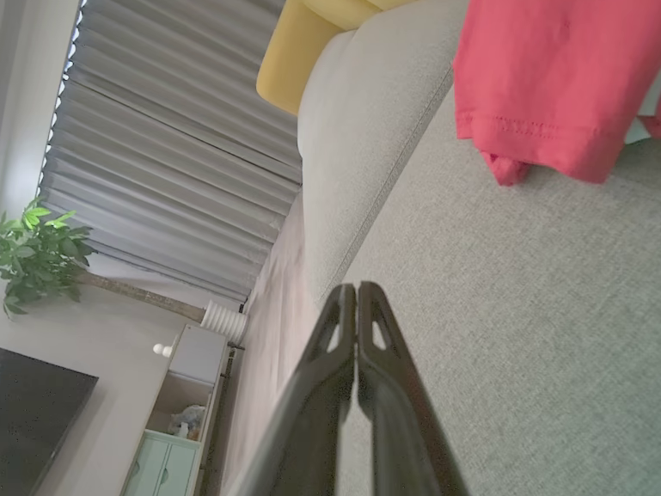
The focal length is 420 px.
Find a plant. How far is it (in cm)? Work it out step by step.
Position in the image: (36, 251)
Edge pixels: (26, 207), (47, 296)
Size in the image = sqrt((47 - 26)^2 + (296 - 207)^2) = 91 px
Real size: about 66.7 cm
Distance from the camera = focal length * real size / size in the image = 420 * 66.7 / 91 = 307.8 cm
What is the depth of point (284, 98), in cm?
272.5
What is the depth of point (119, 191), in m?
3.707
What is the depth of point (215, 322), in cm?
348.3
